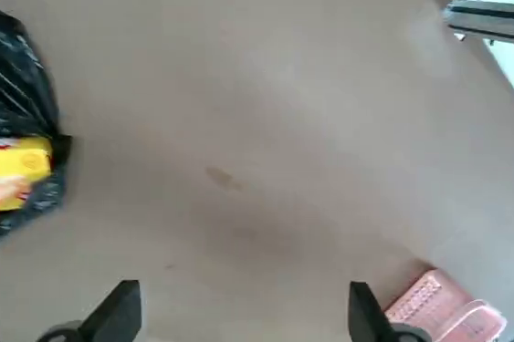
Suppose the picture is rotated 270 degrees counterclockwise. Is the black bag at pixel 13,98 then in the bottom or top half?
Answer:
top
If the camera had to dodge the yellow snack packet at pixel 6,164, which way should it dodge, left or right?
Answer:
right
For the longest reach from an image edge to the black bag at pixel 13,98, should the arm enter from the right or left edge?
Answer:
right
